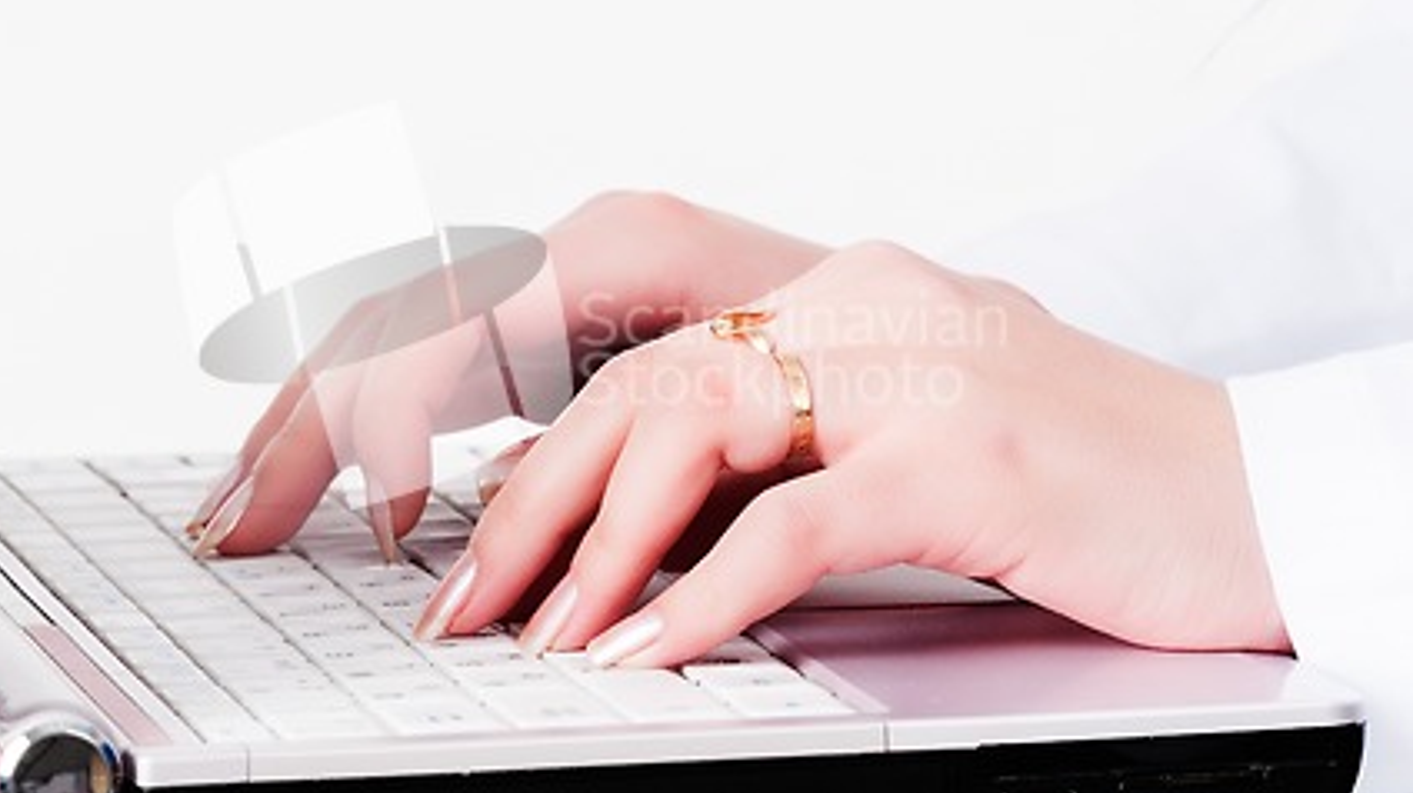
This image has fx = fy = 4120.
Prompt: Guess how far the gold ring is from the lens. [m] Return JSON.
Response: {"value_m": 0.706}

